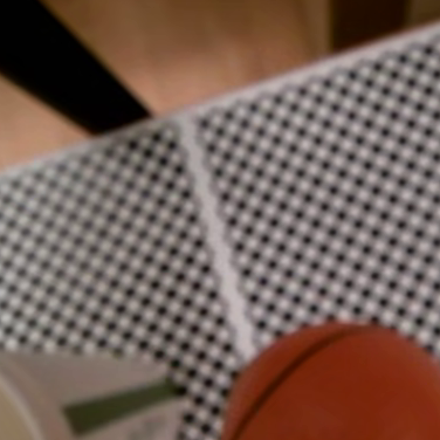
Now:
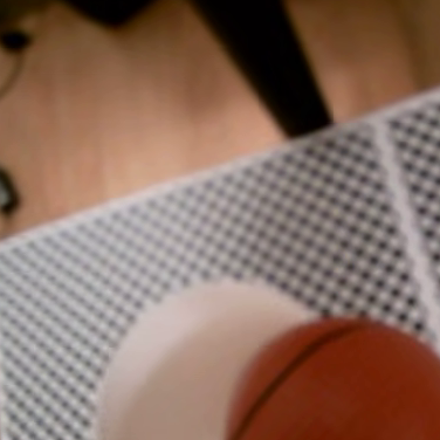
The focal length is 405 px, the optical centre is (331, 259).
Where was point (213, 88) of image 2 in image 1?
hidden
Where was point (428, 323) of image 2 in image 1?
[237, 344]
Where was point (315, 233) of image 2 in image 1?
[115, 248]
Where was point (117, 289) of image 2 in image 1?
out of view
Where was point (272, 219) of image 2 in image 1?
[66, 231]
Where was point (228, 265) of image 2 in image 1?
[17, 285]
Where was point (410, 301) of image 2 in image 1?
[218, 320]
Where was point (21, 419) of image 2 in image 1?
out of view
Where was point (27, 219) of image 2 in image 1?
out of view
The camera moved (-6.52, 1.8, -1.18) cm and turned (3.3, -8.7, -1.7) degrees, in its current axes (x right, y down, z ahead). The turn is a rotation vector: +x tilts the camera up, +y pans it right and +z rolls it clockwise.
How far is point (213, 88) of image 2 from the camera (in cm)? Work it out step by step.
In image 1: hidden, so can't triangulate
Depth by eye ≈ 85.8 cm
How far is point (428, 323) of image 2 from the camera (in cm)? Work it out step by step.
In image 1: (237, 344)
Lens distortion: small
With the camera's turn undone = (237, 344) rotated by (-3.3, 8.7, 1.7) degrees = (296, 364)
Shift in x = 296 − 428 = -132 px
Pixels from centre = 296 − 331 = -35 px
Depth = (focal length × move right − pixels from centre × move ahead) ÷ shift = (405 × (-6.52) − (-35) × (-1.18)) ÷ (-132) = (-2640.6 − 41.3) ÷ (-132) = -2681.9 ÷ (-132) = 20.3 cm
